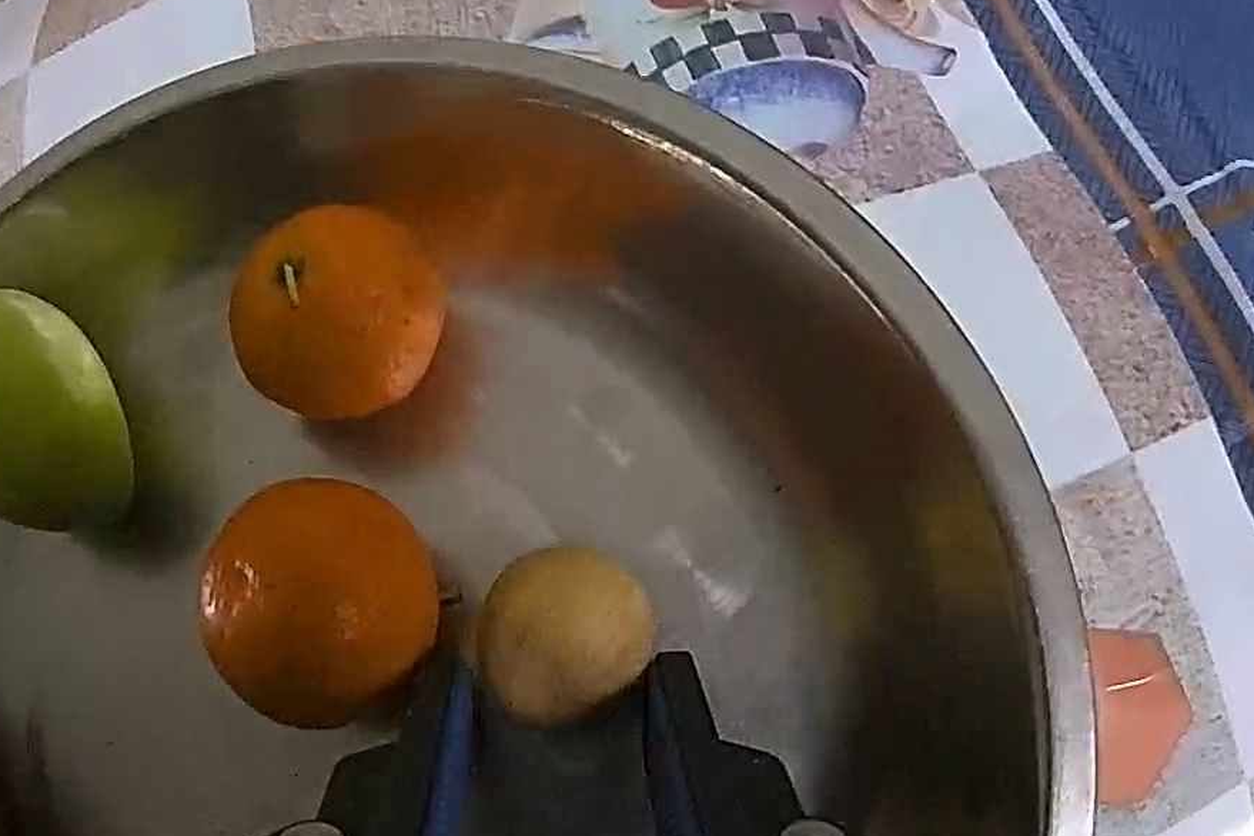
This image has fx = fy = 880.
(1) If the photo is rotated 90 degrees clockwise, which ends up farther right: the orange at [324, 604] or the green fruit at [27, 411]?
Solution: the green fruit
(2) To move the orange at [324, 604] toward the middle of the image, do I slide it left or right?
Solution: right
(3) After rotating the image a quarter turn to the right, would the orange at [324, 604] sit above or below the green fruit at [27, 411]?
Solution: below
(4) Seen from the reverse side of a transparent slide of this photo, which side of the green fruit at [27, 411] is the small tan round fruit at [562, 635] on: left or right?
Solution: left
